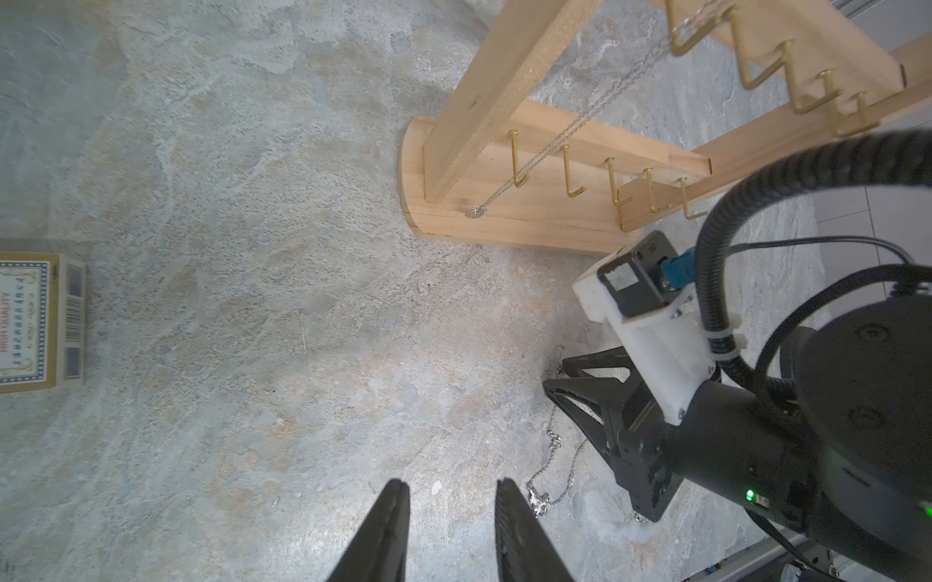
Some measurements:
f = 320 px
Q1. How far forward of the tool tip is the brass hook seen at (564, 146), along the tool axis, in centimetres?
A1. 15.7

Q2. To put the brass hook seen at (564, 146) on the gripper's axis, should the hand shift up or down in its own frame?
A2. up

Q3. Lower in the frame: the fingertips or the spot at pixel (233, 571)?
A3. the spot at pixel (233, 571)

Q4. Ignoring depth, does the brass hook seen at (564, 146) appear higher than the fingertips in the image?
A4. yes

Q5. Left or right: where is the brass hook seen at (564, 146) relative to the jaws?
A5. right

